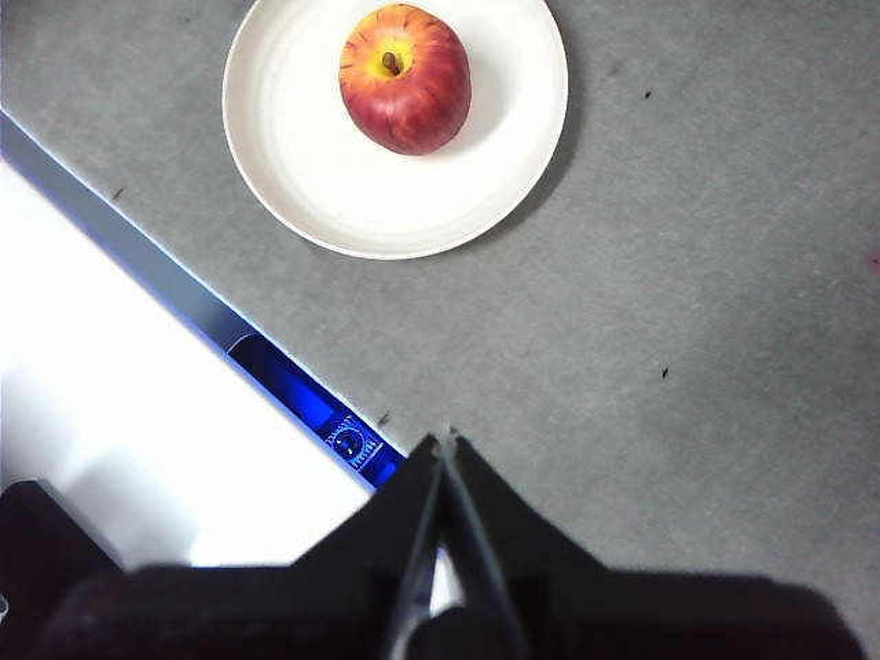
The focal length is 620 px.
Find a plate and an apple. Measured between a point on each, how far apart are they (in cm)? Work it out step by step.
Plate: pixel (362, 200), depth ≈ 37.3 cm
Apple: pixel (404, 72), depth ≈ 31.5 cm
Offset across the image ≈ 6.1 cm
Depth offset = 37.3 − 31.5 = 5.8 cm
Distance = √(offset across the image² + depth offset²) = √(6.1² + 5.8²) = 8.4 cm
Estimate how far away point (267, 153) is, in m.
0.375
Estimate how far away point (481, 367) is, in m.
0.359
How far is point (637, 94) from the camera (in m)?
0.372
